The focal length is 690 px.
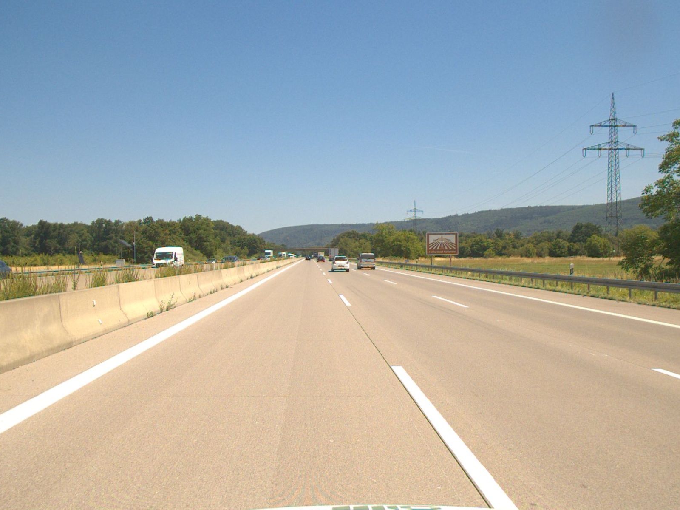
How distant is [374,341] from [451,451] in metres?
7.17

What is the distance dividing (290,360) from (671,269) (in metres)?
37.5

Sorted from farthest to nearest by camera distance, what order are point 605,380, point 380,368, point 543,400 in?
point 380,368, point 605,380, point 543,400

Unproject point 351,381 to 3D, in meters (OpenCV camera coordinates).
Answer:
(0.14, 1.50, 8.50)

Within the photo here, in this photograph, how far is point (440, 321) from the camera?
54.1 feet

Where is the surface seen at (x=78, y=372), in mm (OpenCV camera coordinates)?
(-3375, 1448, 8928)

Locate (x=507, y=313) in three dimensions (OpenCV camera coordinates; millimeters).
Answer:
(4753, 1569, 19405)

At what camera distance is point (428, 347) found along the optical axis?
1186 cm

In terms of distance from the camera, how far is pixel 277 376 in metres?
8.87

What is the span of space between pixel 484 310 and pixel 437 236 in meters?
57.3

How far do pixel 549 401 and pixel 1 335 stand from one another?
6976 mm

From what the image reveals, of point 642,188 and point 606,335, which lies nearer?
point 606,335

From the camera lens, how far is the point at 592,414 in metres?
6.81

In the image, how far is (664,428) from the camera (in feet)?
20.5

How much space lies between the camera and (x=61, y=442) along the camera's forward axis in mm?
5635

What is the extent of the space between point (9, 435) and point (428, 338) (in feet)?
28.4

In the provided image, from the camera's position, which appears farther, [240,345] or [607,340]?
[607,340]

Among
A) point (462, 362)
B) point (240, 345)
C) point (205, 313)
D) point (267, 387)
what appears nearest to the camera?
point (267, 387)

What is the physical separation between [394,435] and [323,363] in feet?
13.5

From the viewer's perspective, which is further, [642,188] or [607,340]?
[642,188]

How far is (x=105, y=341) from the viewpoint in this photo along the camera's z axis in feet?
40.0

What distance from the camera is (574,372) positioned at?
9.35m

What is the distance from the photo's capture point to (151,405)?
7.10 metres
